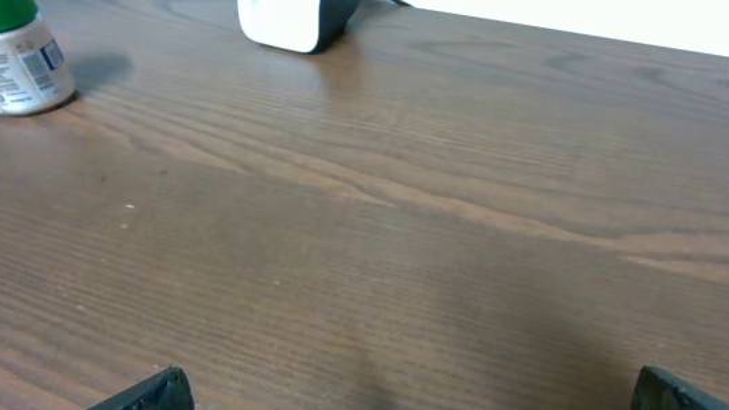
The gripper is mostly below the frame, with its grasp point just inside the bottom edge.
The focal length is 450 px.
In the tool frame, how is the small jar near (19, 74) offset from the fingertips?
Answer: Move 29.1 cm to the left, 5.0 cm up and 28.0 cm forward.
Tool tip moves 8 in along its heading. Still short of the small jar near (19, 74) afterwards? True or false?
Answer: true
